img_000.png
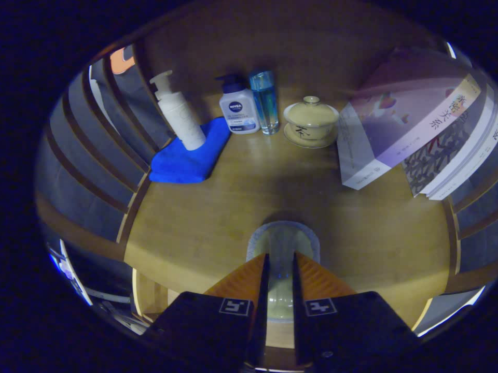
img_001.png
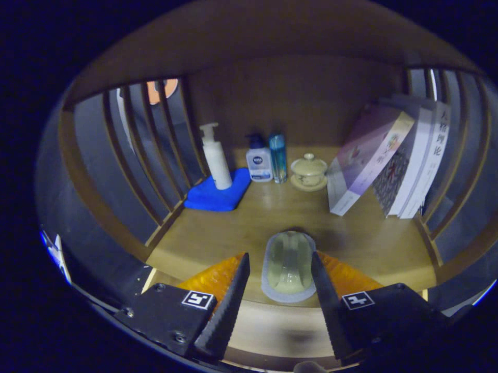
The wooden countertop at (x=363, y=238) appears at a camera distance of 0.216m.
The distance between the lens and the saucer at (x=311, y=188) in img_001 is 0.349m.
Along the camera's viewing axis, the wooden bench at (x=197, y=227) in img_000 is 0.214m out.
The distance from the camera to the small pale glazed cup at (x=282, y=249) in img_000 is 0.132m.
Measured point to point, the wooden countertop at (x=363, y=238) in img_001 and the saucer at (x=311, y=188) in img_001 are 0.171m apart.
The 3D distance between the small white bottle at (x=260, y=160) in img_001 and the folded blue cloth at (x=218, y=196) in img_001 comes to 0.135m.
